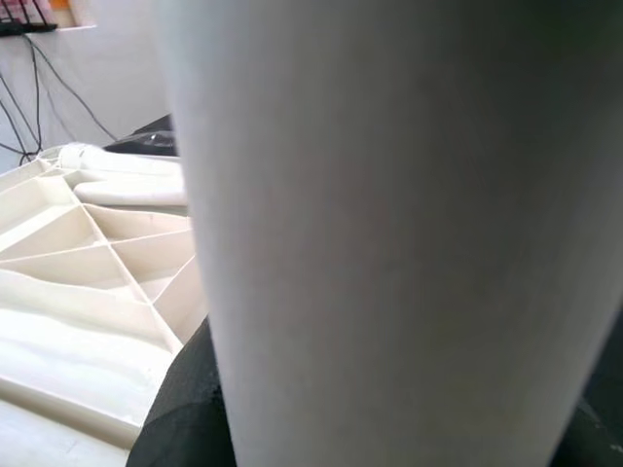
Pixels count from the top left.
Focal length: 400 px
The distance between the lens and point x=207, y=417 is 61 mm.
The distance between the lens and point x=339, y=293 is 48 mm.
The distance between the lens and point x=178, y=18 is 43 mm.
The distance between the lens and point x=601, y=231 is 47 mm.
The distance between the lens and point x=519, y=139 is 41 mm.
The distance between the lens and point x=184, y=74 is 47 mm.
